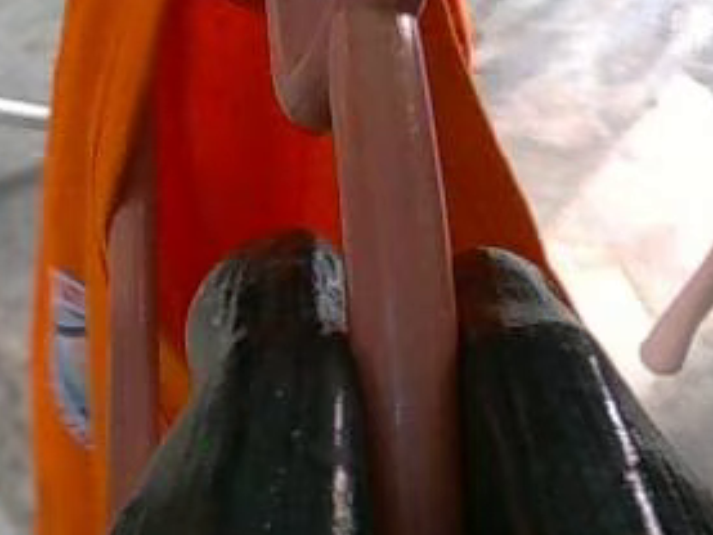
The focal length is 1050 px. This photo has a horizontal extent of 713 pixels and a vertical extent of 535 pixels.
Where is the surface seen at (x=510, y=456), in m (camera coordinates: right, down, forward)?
(0.010, 0.012, 0.064)

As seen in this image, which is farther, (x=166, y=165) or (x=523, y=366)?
(x=166, y=165)

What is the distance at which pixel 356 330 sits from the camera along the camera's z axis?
2.95 inches

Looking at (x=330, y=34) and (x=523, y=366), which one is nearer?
(x=523, y=366)

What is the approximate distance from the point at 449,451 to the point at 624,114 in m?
1.11

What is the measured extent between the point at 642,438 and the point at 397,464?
0.051ft

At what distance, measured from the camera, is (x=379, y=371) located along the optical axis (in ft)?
0.24

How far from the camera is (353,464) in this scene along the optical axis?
0.06 m

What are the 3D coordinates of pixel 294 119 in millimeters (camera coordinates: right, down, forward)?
(-6, -14, 99)

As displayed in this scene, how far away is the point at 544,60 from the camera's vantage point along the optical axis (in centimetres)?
118.3

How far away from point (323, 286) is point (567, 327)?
0.02 metres

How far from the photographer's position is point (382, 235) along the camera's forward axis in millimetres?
78

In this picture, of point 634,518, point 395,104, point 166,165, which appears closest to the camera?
point 634,518

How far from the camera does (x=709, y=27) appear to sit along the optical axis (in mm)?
1223

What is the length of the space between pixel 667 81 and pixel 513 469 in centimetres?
117.5

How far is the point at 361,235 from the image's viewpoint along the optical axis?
0.258 ft

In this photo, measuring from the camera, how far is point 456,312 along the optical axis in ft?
0.26

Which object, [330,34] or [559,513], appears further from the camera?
[330,34]

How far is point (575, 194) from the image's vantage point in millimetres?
1058

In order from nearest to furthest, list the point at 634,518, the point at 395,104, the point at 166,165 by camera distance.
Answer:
1. the point at 634,518
2. the point at 395,104
3. the point at 166,165

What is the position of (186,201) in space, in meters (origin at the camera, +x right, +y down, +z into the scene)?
(-0.027, -0.010, 0.164)

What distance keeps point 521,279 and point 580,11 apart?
122.5cm
